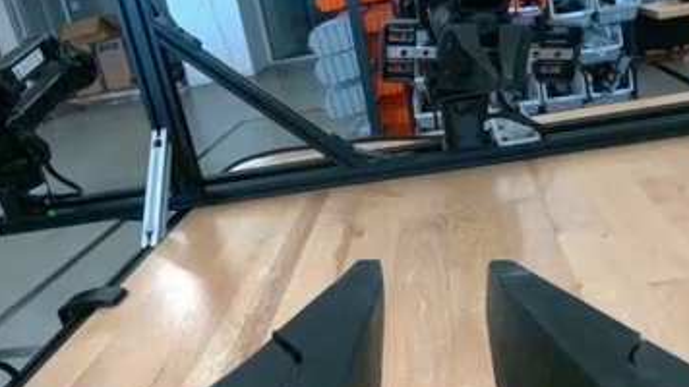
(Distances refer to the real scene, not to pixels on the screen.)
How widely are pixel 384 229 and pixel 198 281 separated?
0.595ft

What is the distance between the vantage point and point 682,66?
3.251 m

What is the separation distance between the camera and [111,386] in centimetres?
45.4

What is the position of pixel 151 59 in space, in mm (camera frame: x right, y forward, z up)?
(-225, 739, 158)

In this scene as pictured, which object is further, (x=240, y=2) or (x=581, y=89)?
(x=240, y=2)

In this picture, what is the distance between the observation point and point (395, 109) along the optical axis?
2.626m

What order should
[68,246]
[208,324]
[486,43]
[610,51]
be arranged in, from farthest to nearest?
[68,246] → [610,51] → [486,43] → [208,324]

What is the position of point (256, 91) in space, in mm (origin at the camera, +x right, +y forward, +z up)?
(-104, 752, 121)

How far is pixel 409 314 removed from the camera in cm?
46.0

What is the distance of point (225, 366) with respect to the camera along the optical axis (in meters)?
0.447

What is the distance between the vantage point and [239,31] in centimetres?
519.5

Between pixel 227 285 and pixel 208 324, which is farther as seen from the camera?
pixel 227 285

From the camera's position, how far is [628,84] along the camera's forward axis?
2.183 m

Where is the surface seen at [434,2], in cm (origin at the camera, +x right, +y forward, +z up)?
(8.8, 60.6, 18.7)

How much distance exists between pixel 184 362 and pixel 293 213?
26.7 centimetres

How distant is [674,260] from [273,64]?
499.1cm

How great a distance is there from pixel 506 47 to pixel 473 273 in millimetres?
201

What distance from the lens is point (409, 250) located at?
0.560 metres

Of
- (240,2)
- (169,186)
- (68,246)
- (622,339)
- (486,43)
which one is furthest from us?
(240,2)

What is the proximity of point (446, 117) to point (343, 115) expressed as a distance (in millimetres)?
2043

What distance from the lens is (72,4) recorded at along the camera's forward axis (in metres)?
4.914

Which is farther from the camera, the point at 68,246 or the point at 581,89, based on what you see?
the point at 68,246

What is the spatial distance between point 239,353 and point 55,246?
3.038m
